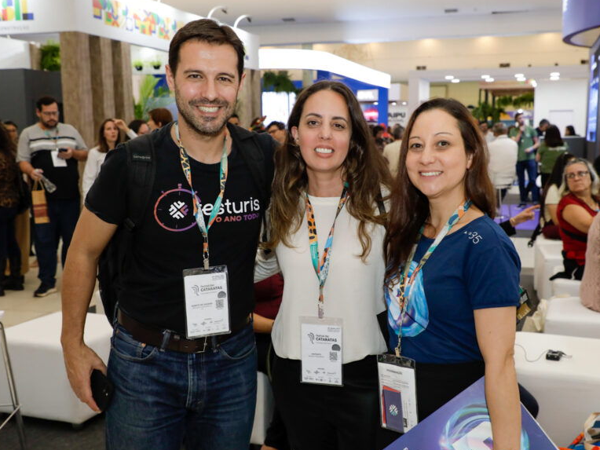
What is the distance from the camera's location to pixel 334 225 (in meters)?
1.69

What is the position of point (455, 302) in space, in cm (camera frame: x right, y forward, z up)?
(36, 143, -18)

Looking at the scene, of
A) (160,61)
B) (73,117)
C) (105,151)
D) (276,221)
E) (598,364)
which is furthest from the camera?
(160,61)

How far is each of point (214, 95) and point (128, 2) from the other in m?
7.43

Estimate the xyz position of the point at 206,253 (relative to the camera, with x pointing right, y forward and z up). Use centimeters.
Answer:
(-23, 154, -7)

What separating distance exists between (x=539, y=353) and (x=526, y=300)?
4.02ft

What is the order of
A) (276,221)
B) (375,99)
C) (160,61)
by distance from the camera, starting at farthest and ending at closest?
1. (375,99)
2. (160,61)
3. (276,221)

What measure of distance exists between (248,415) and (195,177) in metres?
0.65

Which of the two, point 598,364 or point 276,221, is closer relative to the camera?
point 276,221

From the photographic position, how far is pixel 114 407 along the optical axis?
5.16ft

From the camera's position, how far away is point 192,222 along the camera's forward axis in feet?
5.02

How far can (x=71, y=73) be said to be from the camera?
23.9ft

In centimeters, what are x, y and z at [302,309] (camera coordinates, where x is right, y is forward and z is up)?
(1, 168, -23)

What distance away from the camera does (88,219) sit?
151 centimetres

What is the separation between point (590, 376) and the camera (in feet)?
7.90

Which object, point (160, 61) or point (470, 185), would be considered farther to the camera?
point (160, 61)

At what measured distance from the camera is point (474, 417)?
4.68 ft

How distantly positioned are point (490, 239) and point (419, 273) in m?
0.19

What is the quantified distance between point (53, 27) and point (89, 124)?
1.15 metres

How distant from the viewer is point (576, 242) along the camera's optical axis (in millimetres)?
4375

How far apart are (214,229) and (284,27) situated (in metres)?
15.7

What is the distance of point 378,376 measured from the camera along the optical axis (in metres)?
1.62
